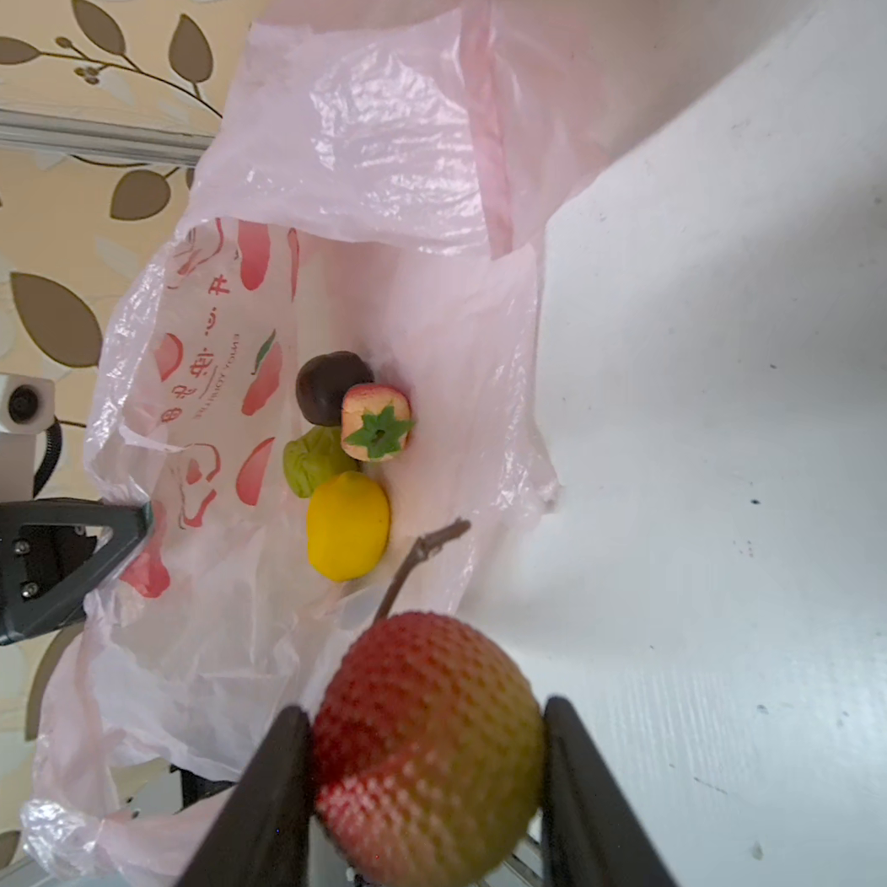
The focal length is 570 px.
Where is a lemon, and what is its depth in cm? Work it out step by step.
Position in the image: (348, 512)
Opposite edges: (307, 526), (389, 526)
Apparent size = 389 − 307 = 82 px
Actual size ≈ 6.0 cm
Distance = focal length × actual size / apparent size = 570 × 6.0 / 82 = 41.7 cm
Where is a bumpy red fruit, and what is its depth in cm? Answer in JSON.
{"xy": [427, 729], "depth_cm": 8.0}
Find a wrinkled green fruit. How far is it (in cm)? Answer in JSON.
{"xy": [314, 455], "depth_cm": 47.2}
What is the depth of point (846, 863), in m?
0.152
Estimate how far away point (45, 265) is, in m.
0.795
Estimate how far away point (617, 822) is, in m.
0.062
